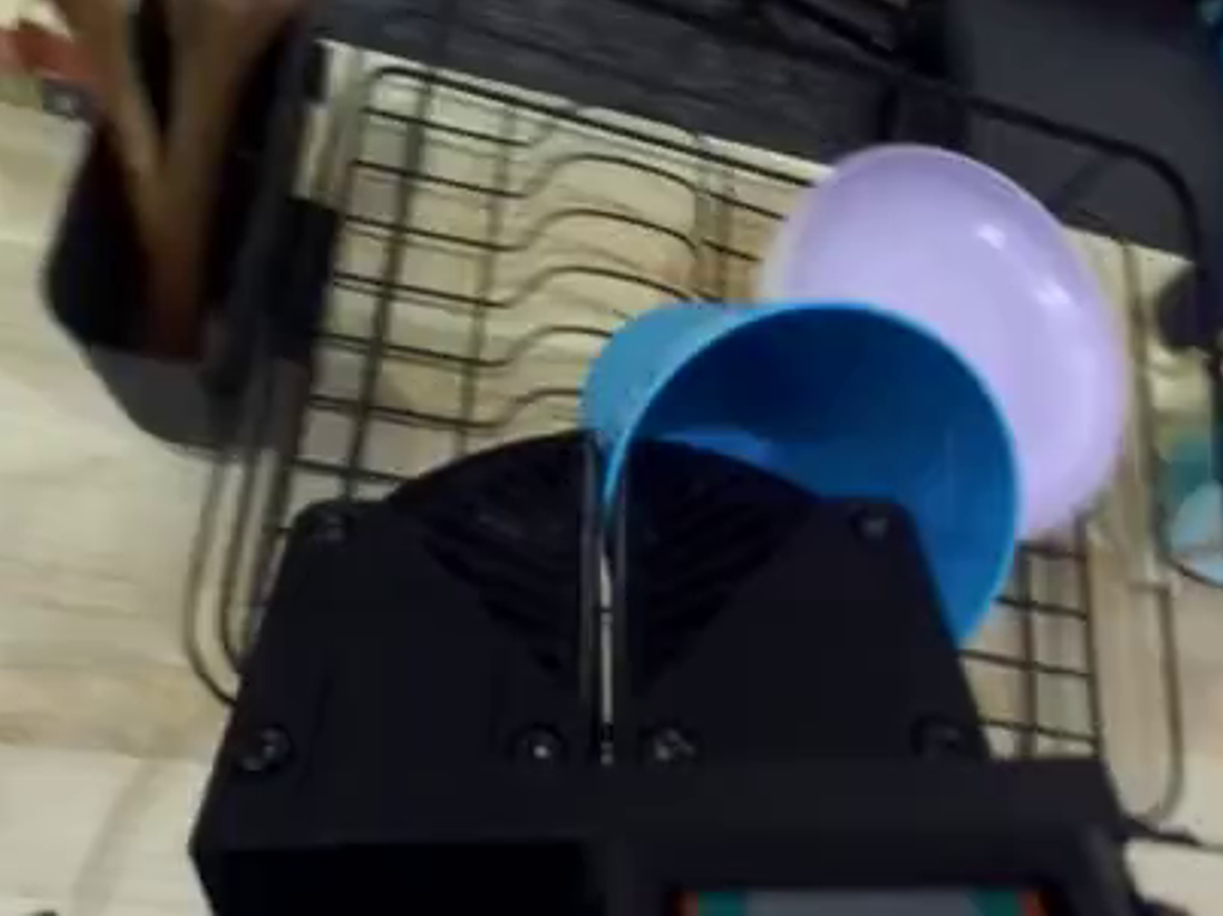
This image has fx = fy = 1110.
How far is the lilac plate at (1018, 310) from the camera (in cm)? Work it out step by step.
Actual size ≈ 18.0 cm
Edges: (823, 176), (1119, 455)
Apparent size = √((1119 − 823)² + (455 − 176)²) = 407 px
Depth = focal length × actual size ÷ apparent size = 1110 × 18.0 ÷ 407 = 49.1 cm
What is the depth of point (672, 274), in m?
0.529
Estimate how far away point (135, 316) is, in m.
0.357
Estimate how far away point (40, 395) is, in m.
0.422
